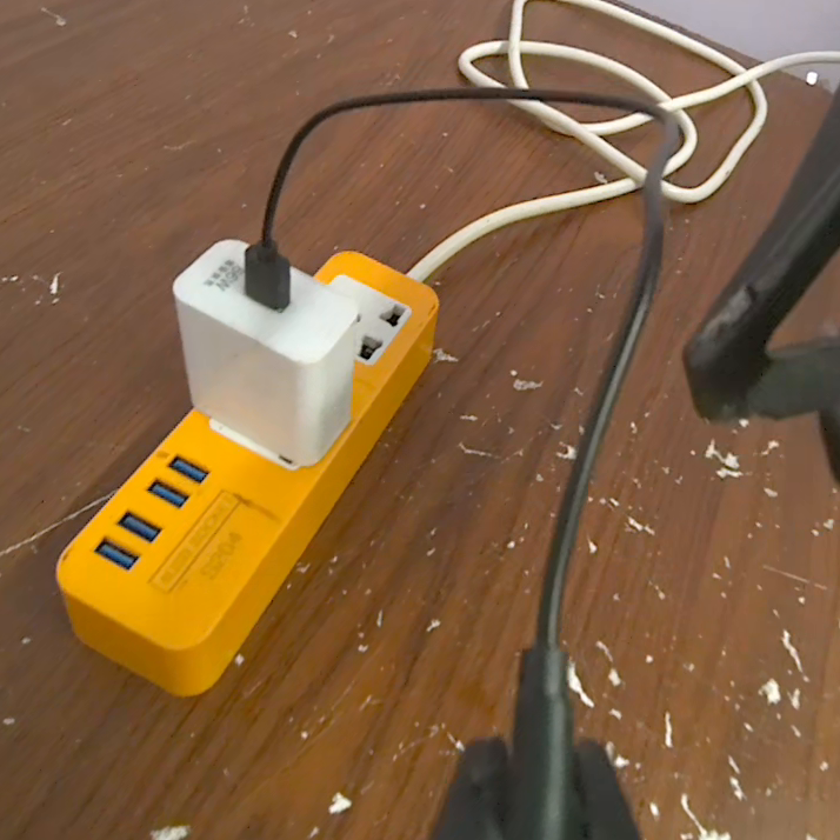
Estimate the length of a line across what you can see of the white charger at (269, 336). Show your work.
Physical size: about 5.8 cm
Edge pixels: (221, 428), (304, 273)
Apparent size = sqrt((304 - 221)^2 + (428 - 273)^2) = 176 px
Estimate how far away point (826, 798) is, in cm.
25.7
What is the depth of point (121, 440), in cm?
28.4
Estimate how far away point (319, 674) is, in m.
0.247
